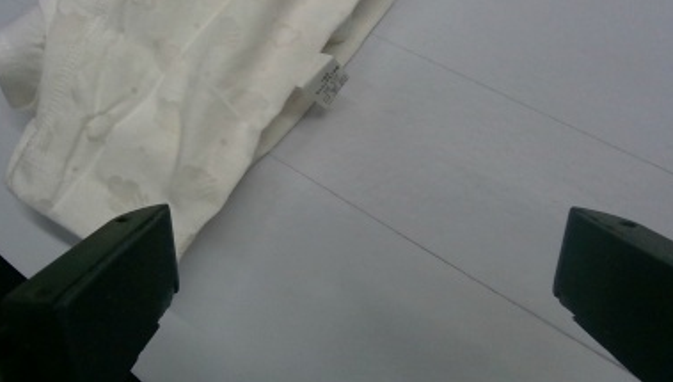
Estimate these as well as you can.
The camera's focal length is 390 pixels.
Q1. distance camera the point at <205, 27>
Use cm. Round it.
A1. 18 cm

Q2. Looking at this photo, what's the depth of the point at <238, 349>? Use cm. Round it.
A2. 15 cm

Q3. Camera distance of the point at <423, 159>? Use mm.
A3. 184 mm

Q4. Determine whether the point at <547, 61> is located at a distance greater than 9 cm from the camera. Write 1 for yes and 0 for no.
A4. 1

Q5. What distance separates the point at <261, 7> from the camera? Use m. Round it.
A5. 0.18 m

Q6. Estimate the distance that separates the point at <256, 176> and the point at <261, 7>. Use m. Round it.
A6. 0.08 m

